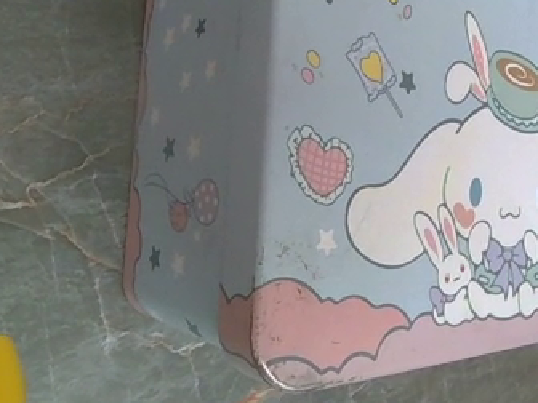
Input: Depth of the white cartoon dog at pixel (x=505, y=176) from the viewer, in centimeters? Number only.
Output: 19
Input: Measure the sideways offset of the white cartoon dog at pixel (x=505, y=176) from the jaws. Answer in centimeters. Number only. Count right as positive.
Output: 5
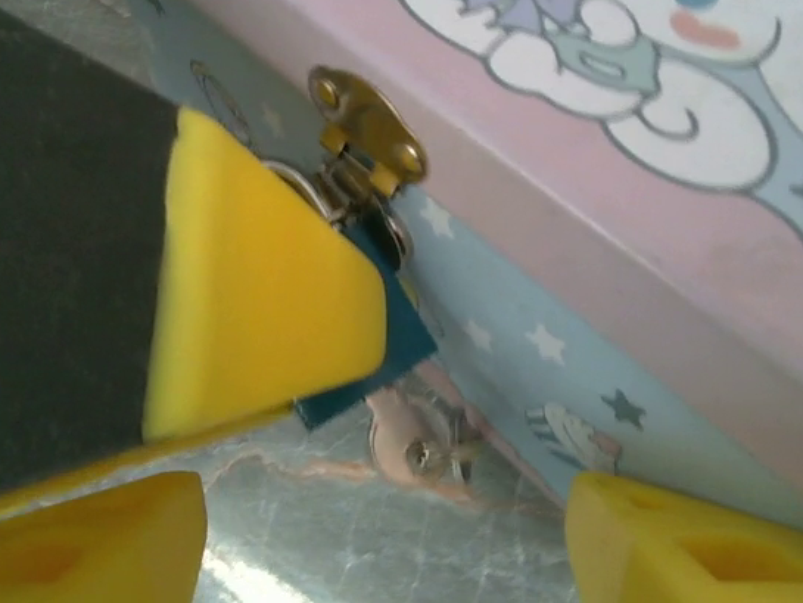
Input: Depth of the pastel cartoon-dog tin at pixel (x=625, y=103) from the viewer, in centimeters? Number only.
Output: 7
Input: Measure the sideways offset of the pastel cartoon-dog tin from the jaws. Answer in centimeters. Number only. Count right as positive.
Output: 3
